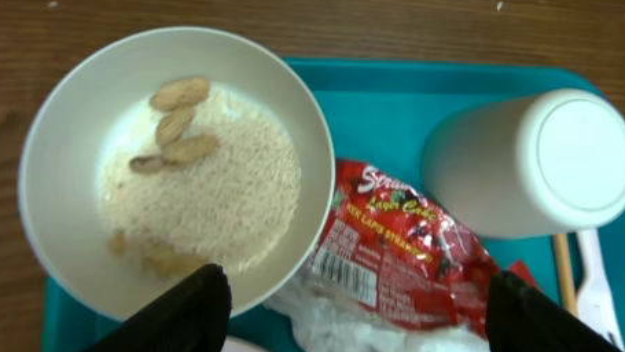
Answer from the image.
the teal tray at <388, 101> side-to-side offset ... 0.016 metres to the right
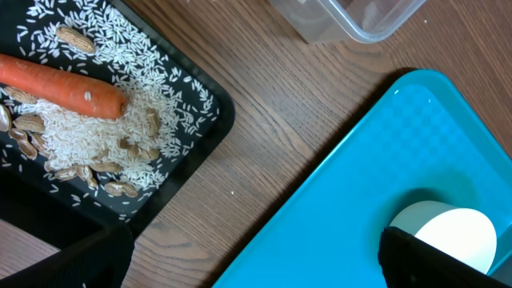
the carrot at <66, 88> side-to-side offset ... 0.144 metres to the left
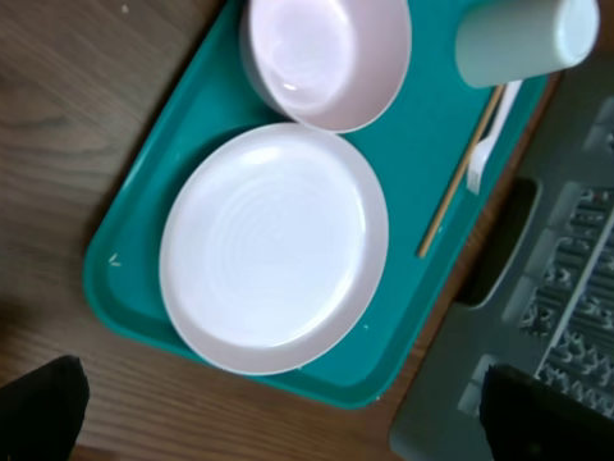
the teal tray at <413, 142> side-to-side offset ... 0.114 metres to the right
